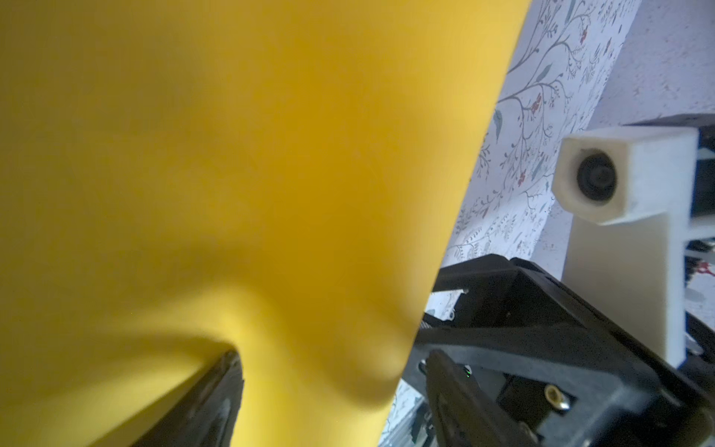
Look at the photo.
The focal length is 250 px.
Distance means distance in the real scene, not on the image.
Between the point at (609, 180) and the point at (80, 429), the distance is 0.191 meters.
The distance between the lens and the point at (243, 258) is 0.080 meters.
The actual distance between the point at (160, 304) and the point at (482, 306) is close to 0.154 meters.
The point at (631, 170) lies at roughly 0.087 meters from the camera.
